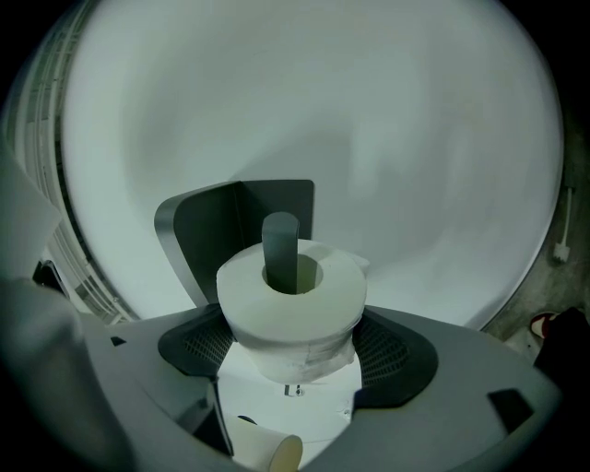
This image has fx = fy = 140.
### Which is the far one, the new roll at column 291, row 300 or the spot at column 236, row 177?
the spot at column 236, row 177

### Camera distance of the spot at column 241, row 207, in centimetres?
14.6 centimetres

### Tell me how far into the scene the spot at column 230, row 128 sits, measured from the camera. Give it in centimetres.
11.1 centimetres

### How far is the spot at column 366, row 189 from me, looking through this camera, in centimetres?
12.6 centimetres

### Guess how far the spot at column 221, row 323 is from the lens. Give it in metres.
0.065 metres

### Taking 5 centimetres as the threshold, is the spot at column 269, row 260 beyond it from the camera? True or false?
true

